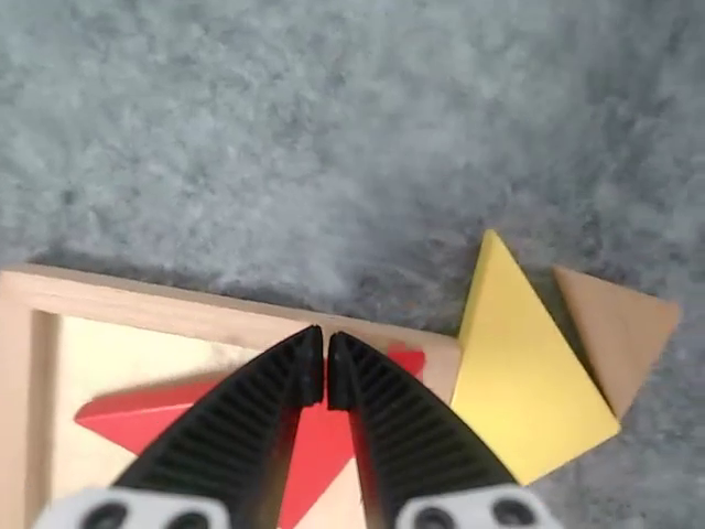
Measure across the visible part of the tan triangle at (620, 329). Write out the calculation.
True size ≈ 2.7 cm
Edges: (584, 344), (677, 306)
Size in pixels = √((677 − 584)² + (344 − 306)²) = 100 px
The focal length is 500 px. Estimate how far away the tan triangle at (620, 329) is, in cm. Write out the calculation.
Distance = focal length × true size / size in pixels = 500 × 2.7 / 100 = 13.5 cm
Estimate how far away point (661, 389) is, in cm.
14.7
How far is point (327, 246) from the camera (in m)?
0.137
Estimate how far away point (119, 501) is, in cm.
7.3
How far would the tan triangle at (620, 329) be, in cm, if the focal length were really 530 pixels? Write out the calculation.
Distance = focal length × true size / size in pixels = 530 × 2.7 / 100 = 14.3 cm
